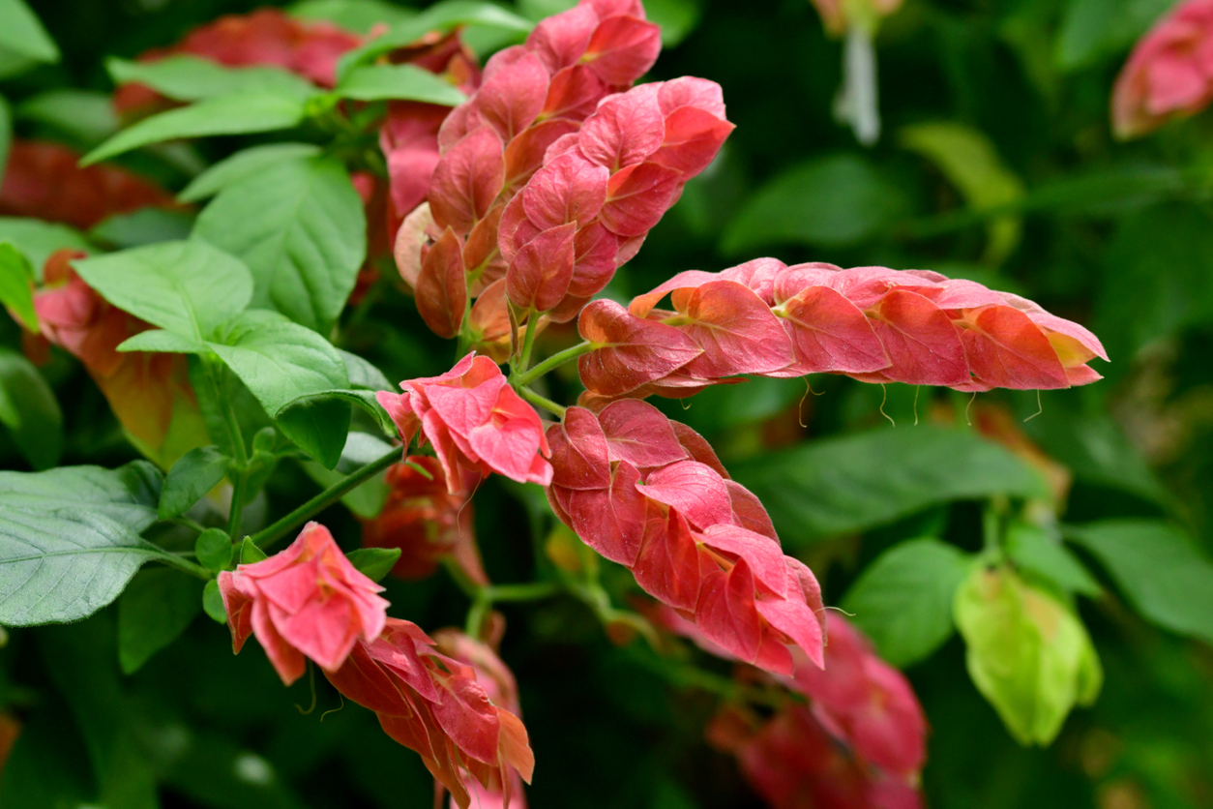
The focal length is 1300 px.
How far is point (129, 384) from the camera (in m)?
0.247
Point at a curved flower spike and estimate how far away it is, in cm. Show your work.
Pixel: (472, 424)
Edges: (381, 391), (550, 464)
Size in pixels = √((550 − 381)² + (464 − 391)²) = 184 px
Actual size ≈ 2.5 cm
Distance = focal length × actual size / size in pixels = 1300 × 2.5 / 184 = 17.7 cm
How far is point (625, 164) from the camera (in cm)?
20.1
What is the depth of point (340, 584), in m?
0.163
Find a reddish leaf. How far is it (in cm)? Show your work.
Pixel: (629, 349)
Edges: (581, 336), (698, 354)
Size in pixels = √((698 − 581)² + (354 − 336)²) = 118 px
Actual size ≈ 1.7 cm
Distance = focal length × actual size / size in pixels = 1300 × 1.7 / 118 = 18.7 cm
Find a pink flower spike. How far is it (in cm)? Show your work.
Pixel: (304, 604)
Edges: (223, 602), (386, 607)
Size in pixels = √((386 − 223)² + (607 − 602)²) = 163 px
Actual size ≈ 2.0 cm
Distance = focal length × actual size / size in pixels = 1300 × 2.0 / 163 = 16.0 cm
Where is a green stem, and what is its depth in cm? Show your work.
Pixel: (323, 500)
Edges: (253, 544), (399, 451)
Size in pixels = √((399 − 253)² + (544 − 451)²) = 173 px
Actual size ≈ 2.7 cm
Distance = focal length × actual size / size in pixels = 1300 × 2.7 / 173 = 20.3 cm
